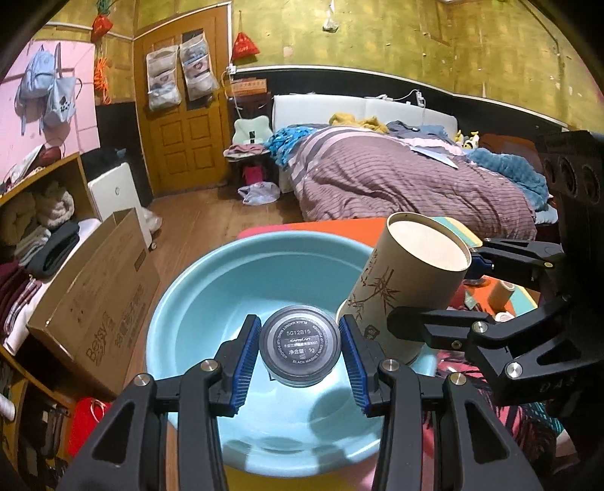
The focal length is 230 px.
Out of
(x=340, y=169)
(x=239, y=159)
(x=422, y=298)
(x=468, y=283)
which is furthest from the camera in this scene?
(x=239, y=159)

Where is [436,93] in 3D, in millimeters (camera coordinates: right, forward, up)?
(1668, 1851, 2015)

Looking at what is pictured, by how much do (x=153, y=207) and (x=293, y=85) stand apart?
1924 mm

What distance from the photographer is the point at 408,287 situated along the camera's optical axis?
100mm

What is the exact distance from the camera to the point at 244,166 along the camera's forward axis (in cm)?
194.3

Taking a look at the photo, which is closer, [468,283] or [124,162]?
[468,283]

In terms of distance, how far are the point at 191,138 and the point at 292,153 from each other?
1.372 meters

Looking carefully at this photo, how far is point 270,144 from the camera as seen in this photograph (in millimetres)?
1699

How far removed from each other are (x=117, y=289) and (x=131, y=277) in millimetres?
133

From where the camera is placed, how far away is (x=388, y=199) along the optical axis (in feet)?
2.268

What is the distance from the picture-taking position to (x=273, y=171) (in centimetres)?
198.6

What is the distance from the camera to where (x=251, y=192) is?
1925 millimetres

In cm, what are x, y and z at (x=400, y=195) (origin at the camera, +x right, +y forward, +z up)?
(34.1, 69.4, 21.5)

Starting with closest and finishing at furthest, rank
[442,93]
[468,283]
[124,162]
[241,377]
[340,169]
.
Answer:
[241,377] → [468,283] → [340,169] → [124,162] → [442,93]

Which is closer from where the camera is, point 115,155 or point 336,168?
point 336,168

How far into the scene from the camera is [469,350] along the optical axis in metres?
0.073

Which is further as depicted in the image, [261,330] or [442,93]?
[442,93]

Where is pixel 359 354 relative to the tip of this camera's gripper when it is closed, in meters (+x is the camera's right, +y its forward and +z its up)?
(0.025, -0.046, -0.002)

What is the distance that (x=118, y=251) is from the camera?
75.7 cm

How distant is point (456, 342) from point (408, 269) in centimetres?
4.1

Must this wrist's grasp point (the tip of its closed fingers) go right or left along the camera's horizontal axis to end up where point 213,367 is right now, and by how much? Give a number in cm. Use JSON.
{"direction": "left", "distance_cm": 2.9}

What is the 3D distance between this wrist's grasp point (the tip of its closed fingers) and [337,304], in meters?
0.178

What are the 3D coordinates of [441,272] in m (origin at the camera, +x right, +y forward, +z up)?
(0.065, 0.089, -0.005)

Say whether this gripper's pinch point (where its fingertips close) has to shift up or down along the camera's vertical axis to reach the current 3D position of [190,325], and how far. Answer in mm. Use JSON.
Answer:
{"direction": "down", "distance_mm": 36}

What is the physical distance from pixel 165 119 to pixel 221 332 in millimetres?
2530

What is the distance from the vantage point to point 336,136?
0.930 meters

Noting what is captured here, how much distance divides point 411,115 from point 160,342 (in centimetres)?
278.6
